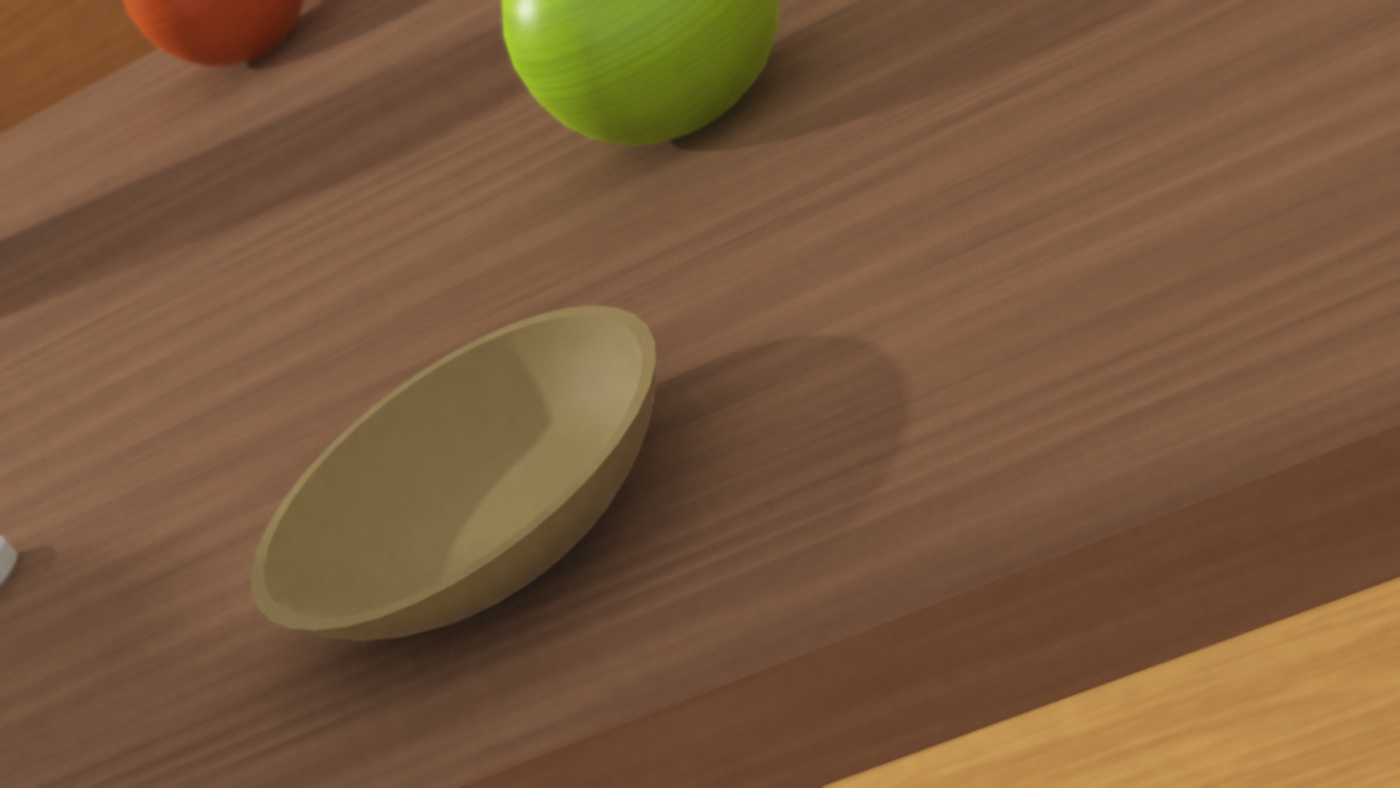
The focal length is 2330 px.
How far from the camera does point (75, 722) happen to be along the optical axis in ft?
1.60

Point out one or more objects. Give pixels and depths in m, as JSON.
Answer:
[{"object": "bowl", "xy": [462, 480], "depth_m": 0.472}]

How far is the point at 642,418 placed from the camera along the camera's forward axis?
0.42 metres

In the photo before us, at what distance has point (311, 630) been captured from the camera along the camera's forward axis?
1.373 ft

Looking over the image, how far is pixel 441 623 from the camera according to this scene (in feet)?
1.37

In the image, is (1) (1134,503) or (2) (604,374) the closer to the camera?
(1) (1134,503)

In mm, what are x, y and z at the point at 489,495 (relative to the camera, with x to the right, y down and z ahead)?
(-42, 20, 461)

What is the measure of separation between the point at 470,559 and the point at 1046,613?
126 millimetres

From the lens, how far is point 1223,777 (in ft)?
4.04

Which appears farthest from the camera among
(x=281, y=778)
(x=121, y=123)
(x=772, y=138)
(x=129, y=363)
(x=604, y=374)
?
(x=121, y=123)

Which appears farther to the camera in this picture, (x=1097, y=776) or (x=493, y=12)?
(x=1097, y=776)

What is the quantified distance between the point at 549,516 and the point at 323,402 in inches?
6.43

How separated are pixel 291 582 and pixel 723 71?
0.17 meters

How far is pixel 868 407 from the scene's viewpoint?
41.9 centimetres

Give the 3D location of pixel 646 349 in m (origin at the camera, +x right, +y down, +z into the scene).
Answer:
(-0.010, -0.008, 0.437)

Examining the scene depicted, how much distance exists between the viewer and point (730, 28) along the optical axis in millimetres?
536

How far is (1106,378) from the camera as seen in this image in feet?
1.27

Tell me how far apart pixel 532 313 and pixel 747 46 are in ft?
0.26
